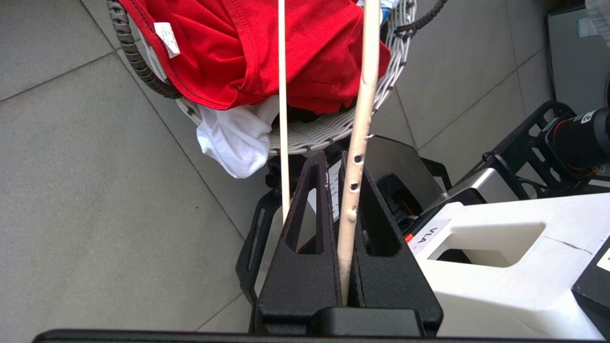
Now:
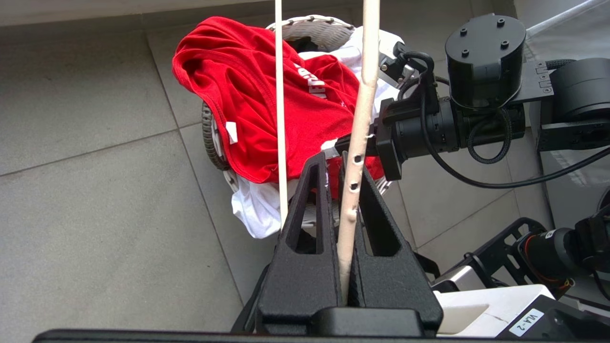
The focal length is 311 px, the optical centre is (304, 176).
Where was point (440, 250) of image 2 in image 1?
[442, 150]
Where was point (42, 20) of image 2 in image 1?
out of view
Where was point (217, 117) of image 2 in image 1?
[136, 17]
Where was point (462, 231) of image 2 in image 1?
[463, 124]
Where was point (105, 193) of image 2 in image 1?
[46, 147]
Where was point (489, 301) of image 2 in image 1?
[544, 218]
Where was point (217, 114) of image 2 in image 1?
[136, 13]
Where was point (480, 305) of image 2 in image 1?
[531, 223]
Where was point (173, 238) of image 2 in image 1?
[148, 185]
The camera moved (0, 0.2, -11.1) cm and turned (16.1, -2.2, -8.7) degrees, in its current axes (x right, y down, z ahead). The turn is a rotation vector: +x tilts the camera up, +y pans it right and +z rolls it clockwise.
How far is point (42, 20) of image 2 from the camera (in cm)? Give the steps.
In image 1: out of view, so can't triangulate
Depth ≈ 56.8 cm
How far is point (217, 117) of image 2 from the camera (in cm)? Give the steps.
In image 1: (136, 17)
Lens distortion: small
Corrected for the turn = (136, 17) rotated by (-16.1, 2.2, 8.7) degrees = (184, 98)
Parallax in x = 184 - 217 = -33 px
Pixels from centre = 184 - 304 = -120 px
Depth = (focal length · move right - pixels from centre · move ahead) / parallax = (311 · 0 - (-120) · (-11.1)) / (-33) = (0 - 1332) / (-33) = -1332 / (-33) = 40.4 cm
